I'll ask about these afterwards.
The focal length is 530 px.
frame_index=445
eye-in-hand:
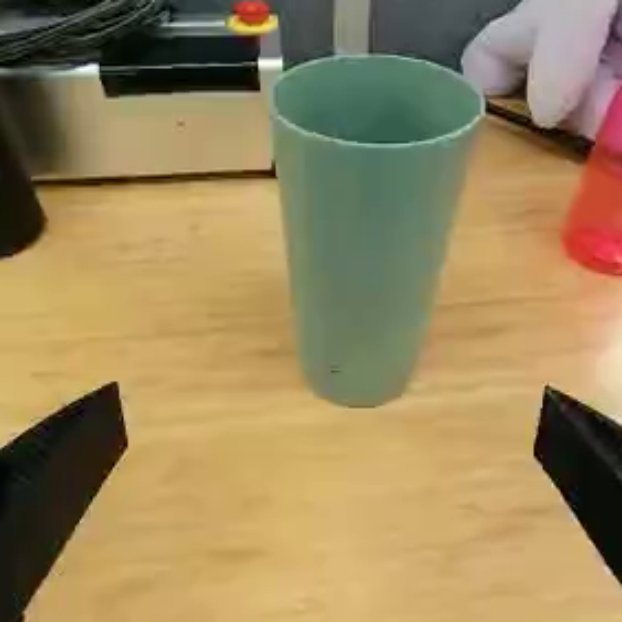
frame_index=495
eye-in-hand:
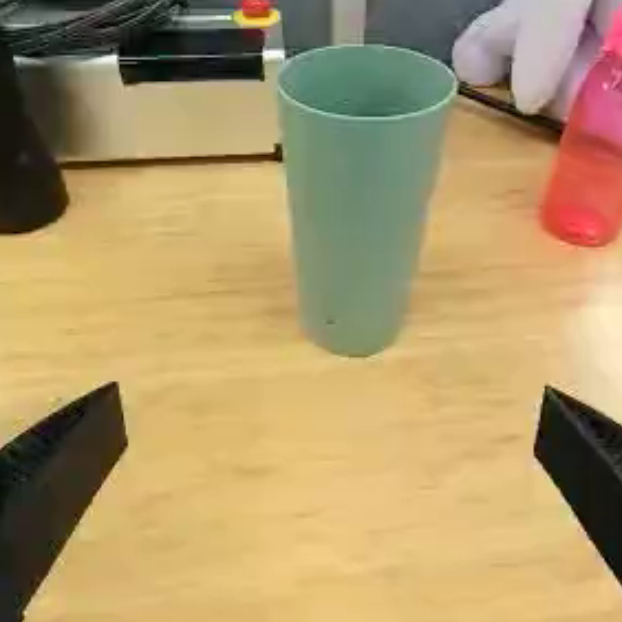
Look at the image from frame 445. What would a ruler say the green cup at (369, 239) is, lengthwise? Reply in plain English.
It measures roughly 17.6cm.

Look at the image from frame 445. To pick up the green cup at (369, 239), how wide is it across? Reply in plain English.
Somewhere near 7.4cm.

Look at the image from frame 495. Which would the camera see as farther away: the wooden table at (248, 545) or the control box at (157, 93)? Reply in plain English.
It would be the control box.

